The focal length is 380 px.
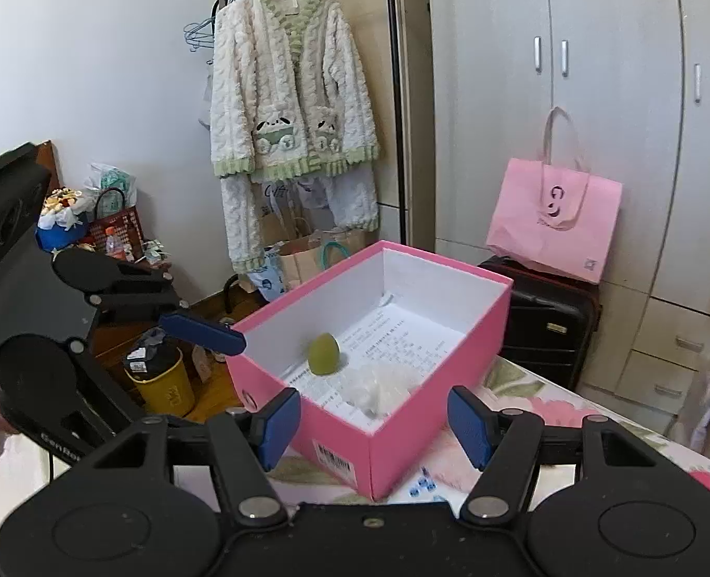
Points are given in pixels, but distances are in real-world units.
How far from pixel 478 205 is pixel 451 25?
56.1cm

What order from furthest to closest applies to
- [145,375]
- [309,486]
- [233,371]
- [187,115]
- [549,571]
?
1. [187,115]
2. [145,375]
3. [233,371]
4. [309,486]
5. [549,571]

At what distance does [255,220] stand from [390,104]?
2.048 ft

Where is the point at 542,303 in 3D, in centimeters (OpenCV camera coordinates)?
(46.2, 3.4, 87.8)

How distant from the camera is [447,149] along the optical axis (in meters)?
1.103

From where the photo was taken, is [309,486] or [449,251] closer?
[309,486]

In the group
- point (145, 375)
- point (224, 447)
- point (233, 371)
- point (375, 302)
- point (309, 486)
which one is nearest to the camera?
point (224, 447)

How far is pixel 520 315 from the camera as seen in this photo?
35.93 inches

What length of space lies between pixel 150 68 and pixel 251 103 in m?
0.664

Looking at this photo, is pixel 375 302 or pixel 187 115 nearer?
pixel 375 302

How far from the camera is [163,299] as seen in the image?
0.217 m

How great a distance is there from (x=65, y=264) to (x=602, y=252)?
0.977m

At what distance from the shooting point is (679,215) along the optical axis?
733 millimetres

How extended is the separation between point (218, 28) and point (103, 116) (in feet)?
2.121

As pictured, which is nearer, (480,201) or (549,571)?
(549,571)

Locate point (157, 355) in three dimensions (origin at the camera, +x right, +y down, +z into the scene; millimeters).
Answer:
(-672, 220, 1180)

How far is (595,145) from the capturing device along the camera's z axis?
2.679 ft

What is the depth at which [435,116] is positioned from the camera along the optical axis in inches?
42.49

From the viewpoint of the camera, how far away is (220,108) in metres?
1.001

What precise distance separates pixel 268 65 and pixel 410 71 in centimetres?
48.4

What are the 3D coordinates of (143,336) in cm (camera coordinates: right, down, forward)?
(-76.8, 16.5, 124.7)

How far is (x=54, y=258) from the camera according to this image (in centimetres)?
17.5

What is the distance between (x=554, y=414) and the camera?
1.306 feet
